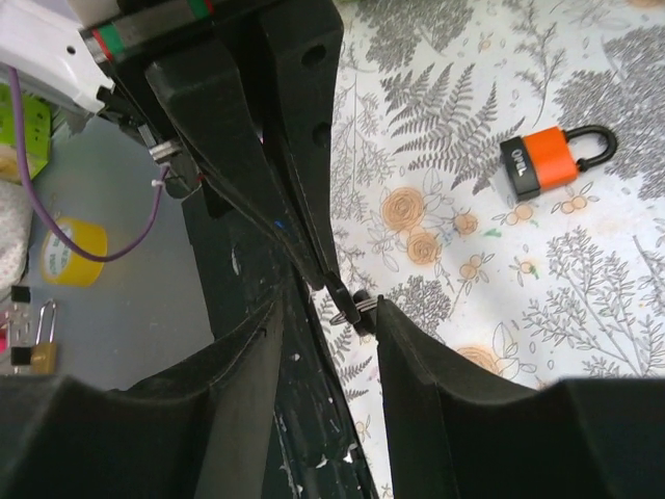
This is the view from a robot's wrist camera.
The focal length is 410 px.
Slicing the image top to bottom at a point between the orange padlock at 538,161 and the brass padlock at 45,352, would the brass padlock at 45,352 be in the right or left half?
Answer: left
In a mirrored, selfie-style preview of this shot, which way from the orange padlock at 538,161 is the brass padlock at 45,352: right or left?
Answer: right
